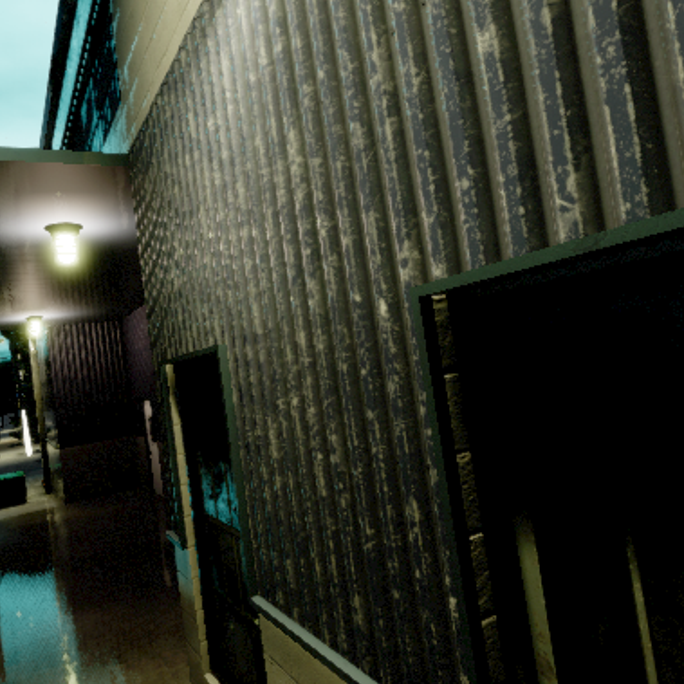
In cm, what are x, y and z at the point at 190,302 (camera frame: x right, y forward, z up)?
(-106, 405, 29)

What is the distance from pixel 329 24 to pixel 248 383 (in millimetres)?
1875

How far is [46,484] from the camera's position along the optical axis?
67.6 ft

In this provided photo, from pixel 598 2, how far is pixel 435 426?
3.85 feet

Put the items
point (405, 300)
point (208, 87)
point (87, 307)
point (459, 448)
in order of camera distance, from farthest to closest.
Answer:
point (87, 307) > point (208, 87) > point (405, 300) > point (459, 448)

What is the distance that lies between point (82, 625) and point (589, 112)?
328 inches

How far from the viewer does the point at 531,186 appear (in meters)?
1.43

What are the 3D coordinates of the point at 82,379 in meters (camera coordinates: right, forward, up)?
(-7.30, 16.43, -1.02)

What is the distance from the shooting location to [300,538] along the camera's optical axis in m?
2.86

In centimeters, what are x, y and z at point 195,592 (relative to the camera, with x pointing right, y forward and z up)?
(-118, 478, -202)

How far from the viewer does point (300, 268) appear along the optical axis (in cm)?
256

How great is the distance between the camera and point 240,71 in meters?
2.89

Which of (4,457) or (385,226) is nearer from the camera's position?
(385,226)

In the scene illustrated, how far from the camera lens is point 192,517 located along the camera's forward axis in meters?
4.81

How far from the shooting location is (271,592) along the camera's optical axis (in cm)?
327

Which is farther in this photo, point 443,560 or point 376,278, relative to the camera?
point 376,278

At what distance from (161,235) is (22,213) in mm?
2701

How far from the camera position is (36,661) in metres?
6.63

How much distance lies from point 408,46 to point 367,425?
132 centimetres

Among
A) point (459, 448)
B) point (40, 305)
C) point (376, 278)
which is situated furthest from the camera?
point (40, 305)

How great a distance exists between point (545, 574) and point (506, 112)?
1.32m

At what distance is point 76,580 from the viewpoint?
9.29m

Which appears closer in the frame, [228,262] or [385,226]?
[385,226]
